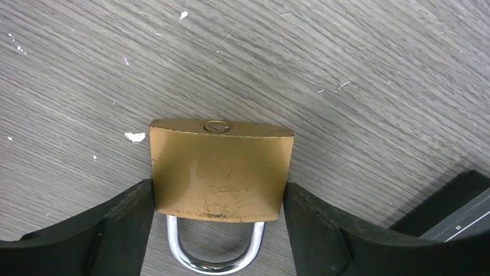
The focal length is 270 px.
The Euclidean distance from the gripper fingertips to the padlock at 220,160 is 3cm.
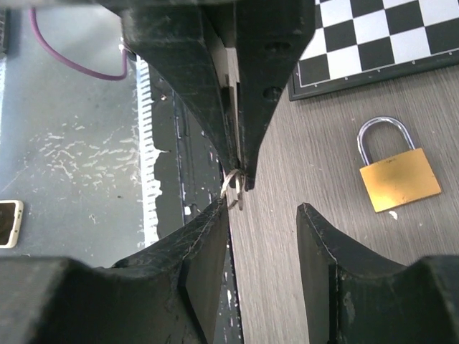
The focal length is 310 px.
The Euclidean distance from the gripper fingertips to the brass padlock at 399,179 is 22cm.
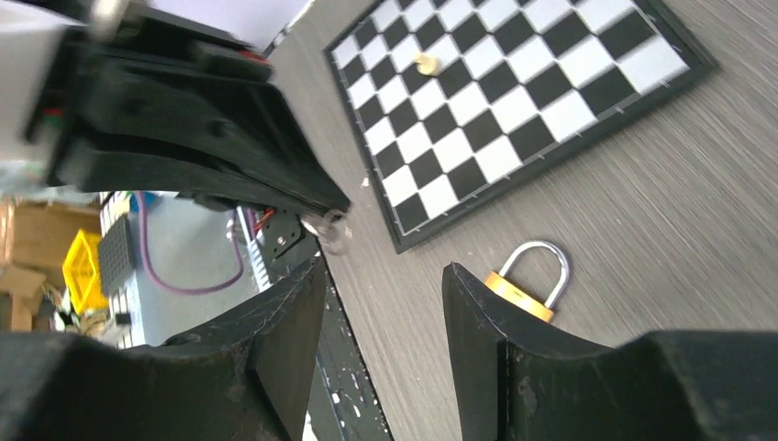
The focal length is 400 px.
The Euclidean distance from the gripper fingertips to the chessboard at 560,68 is 31cm.
